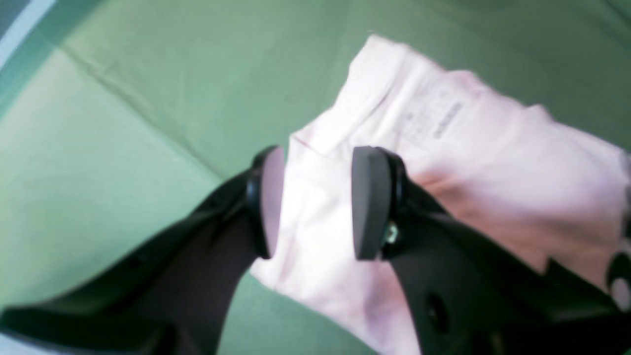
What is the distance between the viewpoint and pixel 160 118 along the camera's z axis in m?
0.258

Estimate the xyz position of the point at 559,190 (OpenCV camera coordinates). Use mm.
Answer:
(166, 7, 184)

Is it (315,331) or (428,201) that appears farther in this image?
(315,331)

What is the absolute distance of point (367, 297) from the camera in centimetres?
19.3

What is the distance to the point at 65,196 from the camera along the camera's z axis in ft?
0.812

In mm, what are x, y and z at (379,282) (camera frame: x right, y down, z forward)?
(42, 74, 194)

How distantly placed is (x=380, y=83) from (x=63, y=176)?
0.311 metres

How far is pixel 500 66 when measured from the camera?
23.3cm

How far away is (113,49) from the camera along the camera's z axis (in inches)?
11.20

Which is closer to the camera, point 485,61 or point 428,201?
point 428,201

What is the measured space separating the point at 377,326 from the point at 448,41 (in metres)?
0.248

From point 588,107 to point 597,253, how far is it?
12.0cm

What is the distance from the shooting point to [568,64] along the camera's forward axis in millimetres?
224

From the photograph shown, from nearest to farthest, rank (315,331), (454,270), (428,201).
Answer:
(454,270)
(428,201)
(315,331)

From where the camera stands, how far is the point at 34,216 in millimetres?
246

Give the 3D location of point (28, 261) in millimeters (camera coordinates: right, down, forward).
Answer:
(-264, 73, 235)

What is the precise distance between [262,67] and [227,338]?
240mm

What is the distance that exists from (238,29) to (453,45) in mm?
211

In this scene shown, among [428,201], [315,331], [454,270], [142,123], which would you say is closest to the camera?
[454,270]

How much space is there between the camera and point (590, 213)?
177 mm

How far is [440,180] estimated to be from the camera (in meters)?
0.211

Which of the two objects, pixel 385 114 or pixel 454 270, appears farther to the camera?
pixel 385 114

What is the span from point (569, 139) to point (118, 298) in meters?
0.266
